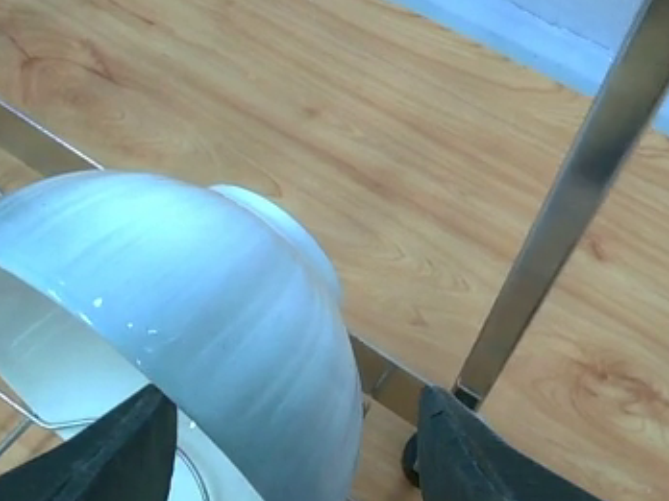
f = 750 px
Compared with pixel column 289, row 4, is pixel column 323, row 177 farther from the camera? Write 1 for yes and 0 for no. 0
